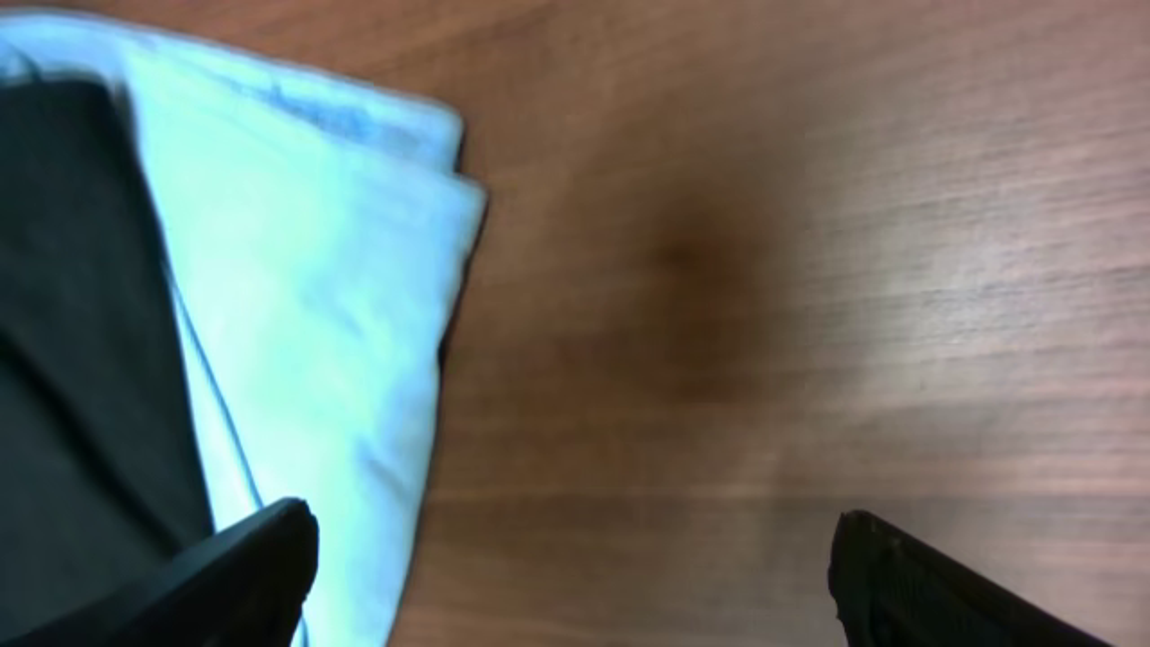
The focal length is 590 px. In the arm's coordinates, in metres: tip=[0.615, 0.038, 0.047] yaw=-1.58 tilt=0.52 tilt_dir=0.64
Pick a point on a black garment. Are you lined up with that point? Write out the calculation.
Black garment: at (101, 482)
Going straight down, the gripper lands at: (640, 456)
Gap right in the image ≈ -0.174 m
Gap up in the image ≈ -0.024 m
Image right, in the arm's axes = (cos(yaw), sin(yaw)) = (cos(-1.58), sin(-1.58)) = (-0.009, -1.000)
Image up, in the arm's axes = (-sin(yaw), cos(yaw)) = (1.000, -0.009)
Move = gap right × image right + gap up × image up = -0.174 × (-0.009, -1.000) + (-0.024) × (1.000, -0.009) = (-0.022, 0.174) m
New position = tip + move = (0.615, 0.038) + (-0.022, 0.174) = (0.593, 0.212) m
Length of the move = √((-0.022)² + 0.174²) = 0.175 m
Lined up (within 0.02 m)? 0.175 ≥ 0.02, so no
